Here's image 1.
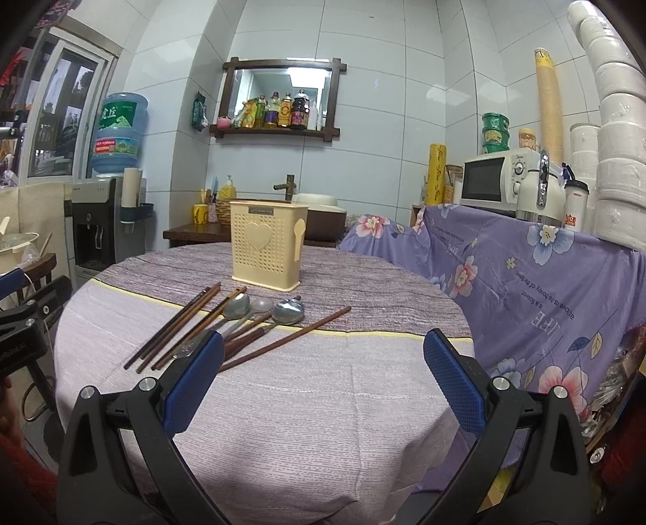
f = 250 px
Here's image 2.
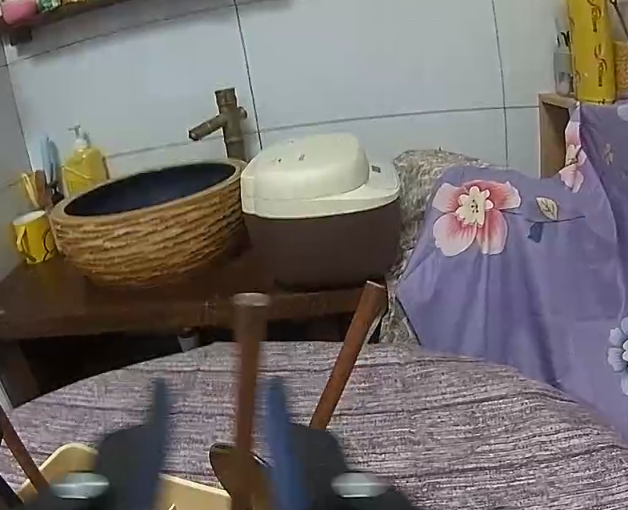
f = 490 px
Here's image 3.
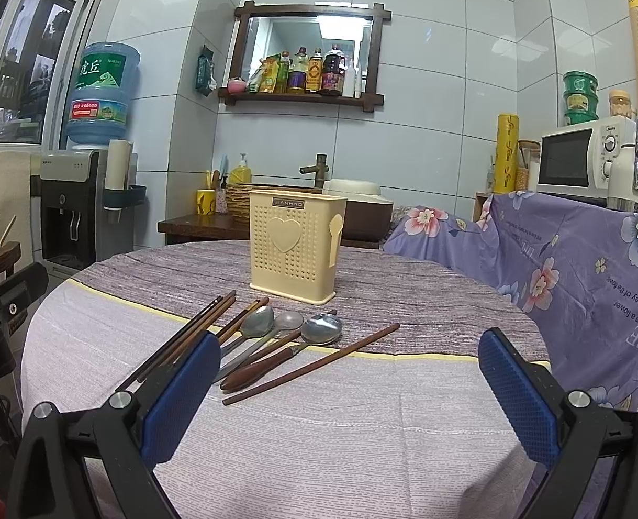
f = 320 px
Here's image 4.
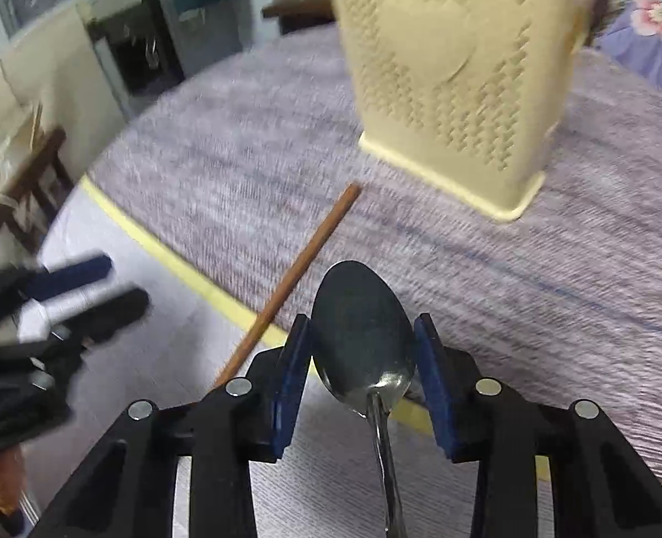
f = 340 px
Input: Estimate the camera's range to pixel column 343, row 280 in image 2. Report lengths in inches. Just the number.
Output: 28.3
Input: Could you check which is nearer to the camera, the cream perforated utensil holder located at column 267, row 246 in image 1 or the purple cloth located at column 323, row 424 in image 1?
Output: purple cloth
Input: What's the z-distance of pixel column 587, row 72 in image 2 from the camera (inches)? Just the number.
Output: 33.8
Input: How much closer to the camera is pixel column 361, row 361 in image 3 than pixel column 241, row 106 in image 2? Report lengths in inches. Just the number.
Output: 29.5
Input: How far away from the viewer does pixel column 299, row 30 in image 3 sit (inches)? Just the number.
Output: 50.8
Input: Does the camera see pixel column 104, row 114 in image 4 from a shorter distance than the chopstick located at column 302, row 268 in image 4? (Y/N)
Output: N
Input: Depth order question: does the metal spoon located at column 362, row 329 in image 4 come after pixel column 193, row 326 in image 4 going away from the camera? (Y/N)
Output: N
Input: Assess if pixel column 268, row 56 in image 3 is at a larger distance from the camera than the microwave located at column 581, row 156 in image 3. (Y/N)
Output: Y
